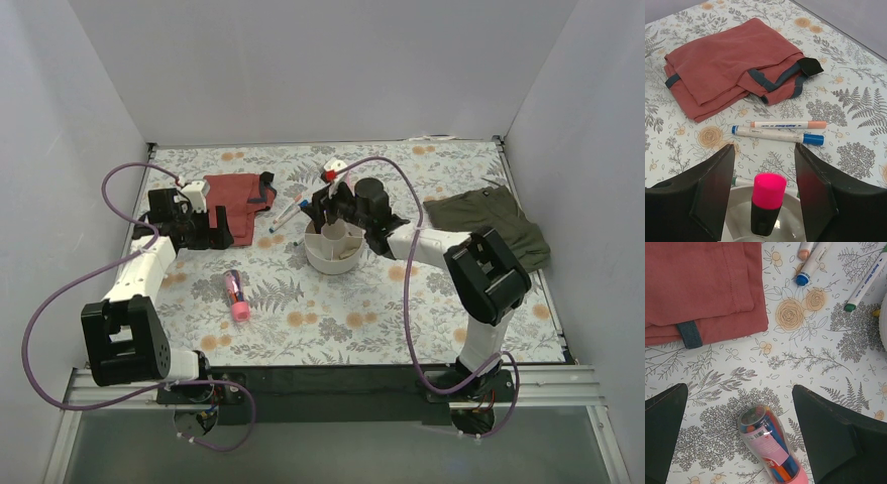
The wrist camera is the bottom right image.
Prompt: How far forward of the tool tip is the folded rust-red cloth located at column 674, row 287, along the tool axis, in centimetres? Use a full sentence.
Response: Only counting the approach direction, the folded rust-red cloth located at column 674, row 287 is forward of the fingertip plane by 9.3 centimetres.

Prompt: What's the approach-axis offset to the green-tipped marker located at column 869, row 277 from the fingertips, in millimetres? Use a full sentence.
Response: The forward offset of the green-tipped marker located at column 869, row 277 from the gripper's fingertips along the tool axis is 176 millimetres.

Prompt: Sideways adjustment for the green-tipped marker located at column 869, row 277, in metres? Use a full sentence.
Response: The left-right offset of the green-tipped marker located at column 869, row 277 with respect to the end effector is 0.171 metres right.

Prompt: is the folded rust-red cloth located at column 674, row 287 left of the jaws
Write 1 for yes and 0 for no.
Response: 1

